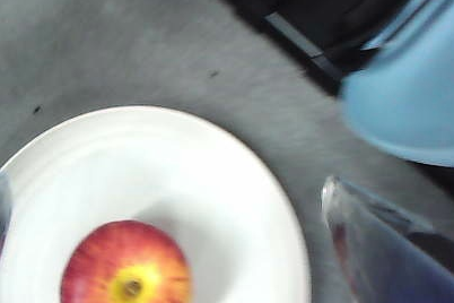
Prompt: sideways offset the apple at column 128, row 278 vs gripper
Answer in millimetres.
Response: Looks like 20 millimeters to the left.

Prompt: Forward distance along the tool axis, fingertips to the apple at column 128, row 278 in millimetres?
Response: Around 81 millimeters forward.

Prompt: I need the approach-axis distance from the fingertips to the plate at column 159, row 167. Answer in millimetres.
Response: 162 millimeters from the fingertips.

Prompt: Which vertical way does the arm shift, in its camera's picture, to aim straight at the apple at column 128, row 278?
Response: Direction: down.

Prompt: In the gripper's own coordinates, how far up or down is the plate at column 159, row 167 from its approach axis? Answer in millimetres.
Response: You'd move 85 millimeters down.

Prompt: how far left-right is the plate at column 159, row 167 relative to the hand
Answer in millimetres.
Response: 6 millimeters to the left, roughly.

